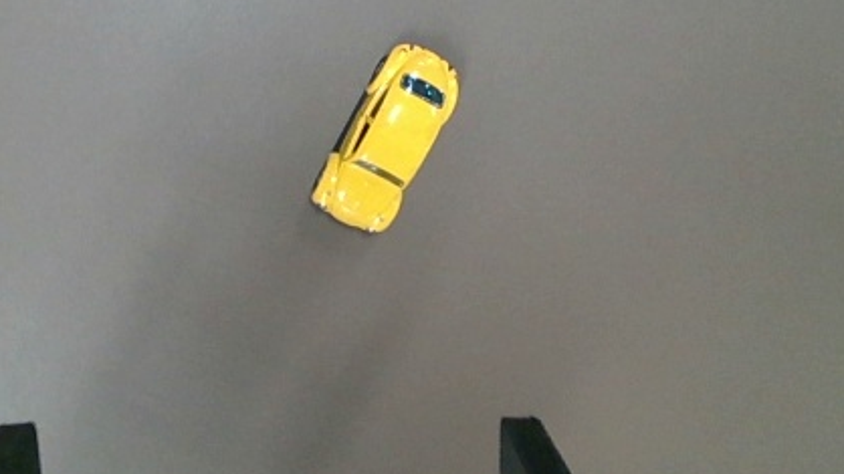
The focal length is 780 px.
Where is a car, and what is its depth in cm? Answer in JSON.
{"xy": [386, 138], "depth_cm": 41.4}
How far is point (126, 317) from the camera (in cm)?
45.6
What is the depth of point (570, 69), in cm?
44.8
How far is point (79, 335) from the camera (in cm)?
45.6
